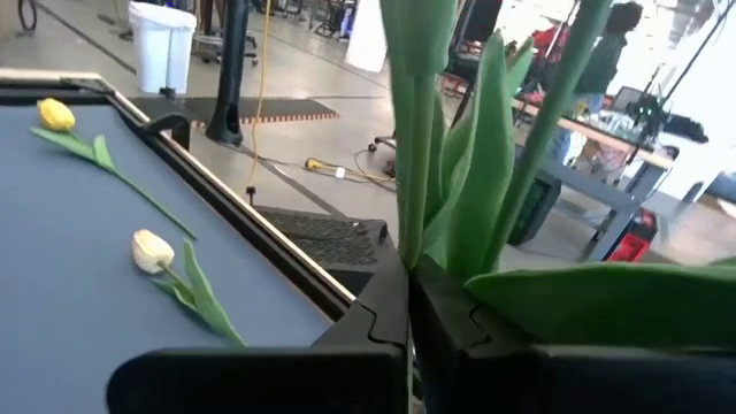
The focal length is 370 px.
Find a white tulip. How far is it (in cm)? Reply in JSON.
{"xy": [152, 248], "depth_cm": 35.5}
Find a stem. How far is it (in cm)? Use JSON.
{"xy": [123, 178], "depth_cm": 48.6}
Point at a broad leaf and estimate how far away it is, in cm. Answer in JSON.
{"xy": [60, 138], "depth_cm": 49.0}
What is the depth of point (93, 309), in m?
0.313
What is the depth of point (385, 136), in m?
3.832
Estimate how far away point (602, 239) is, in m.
2.673
